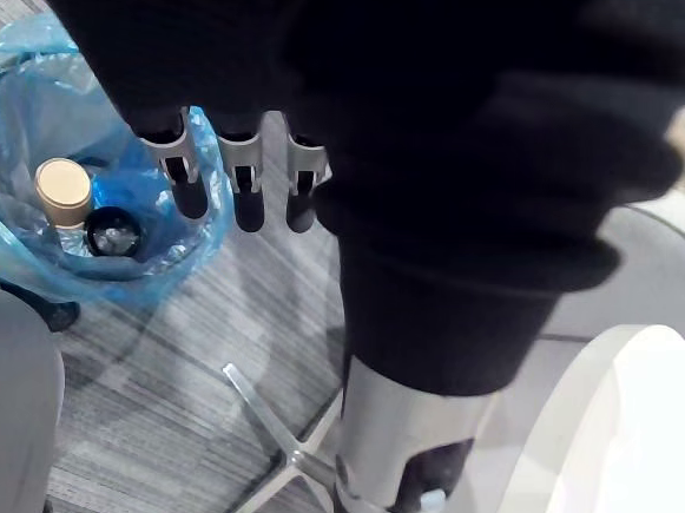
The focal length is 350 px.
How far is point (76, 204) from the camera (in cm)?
37.4
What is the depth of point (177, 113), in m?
0.105
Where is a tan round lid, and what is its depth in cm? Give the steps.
Position in the image: (63, 182)
Edges: (63, 158), (63, 227)
Size in the image = 227 - 158 = 69 px
Real size ≈ 6.7 cm
Depth = focal length * real size / size in the image = 350 * 6.7 / 69 = 34.0 cm
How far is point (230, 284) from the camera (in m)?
0.652
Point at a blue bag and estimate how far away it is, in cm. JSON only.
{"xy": [22, 64], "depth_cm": 28.4}
